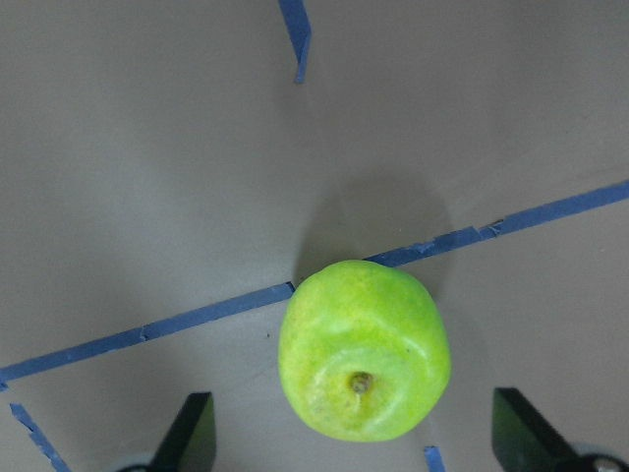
Q: I need the width of the apple. In m, please. Number only.
A: 0.073
Q: depth of the apple
In m, please. Number only.
A: 0.184
